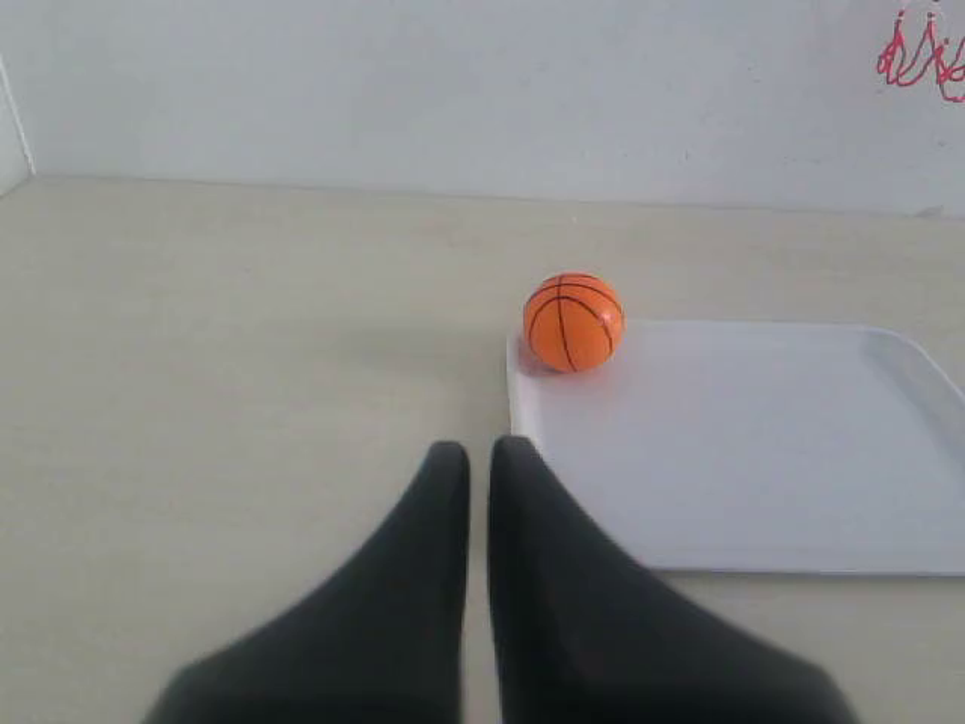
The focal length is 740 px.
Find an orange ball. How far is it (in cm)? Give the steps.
Position in the image: (573, 320)
Opposite edges: (522, 323), (624, 323)
Apparent size = 624 − 522 = 102 px
True size ≈ 6.0 cm
Distance = focal length × true size ÷ apparent size = 740 × 6.0 ÷ 102 = 43.5 cm
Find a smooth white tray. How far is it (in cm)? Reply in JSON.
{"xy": [784, 483], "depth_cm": 38.1}
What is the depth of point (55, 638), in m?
0.296
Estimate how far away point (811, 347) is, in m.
0.483
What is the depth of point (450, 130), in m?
0.632
